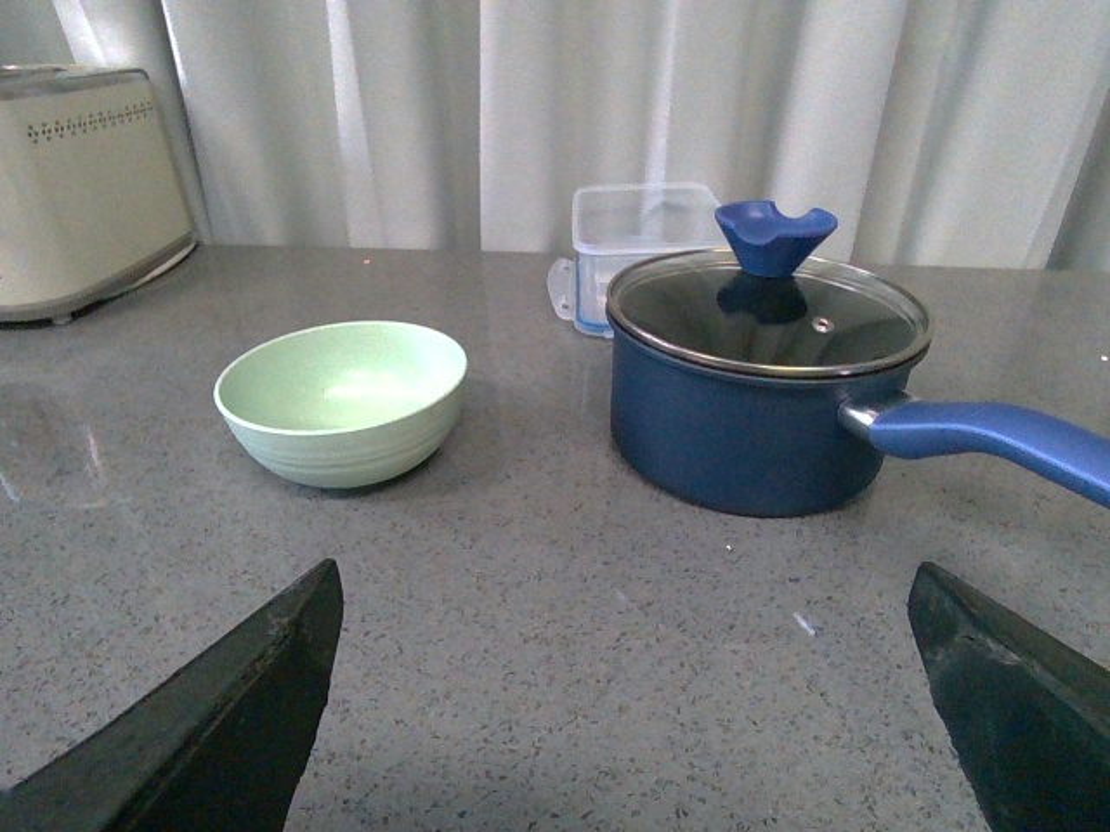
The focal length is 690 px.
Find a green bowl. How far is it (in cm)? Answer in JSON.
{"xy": [342, 404], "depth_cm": 43.5}
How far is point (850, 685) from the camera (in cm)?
27.0
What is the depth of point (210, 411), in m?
0.46
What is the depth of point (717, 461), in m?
0.35
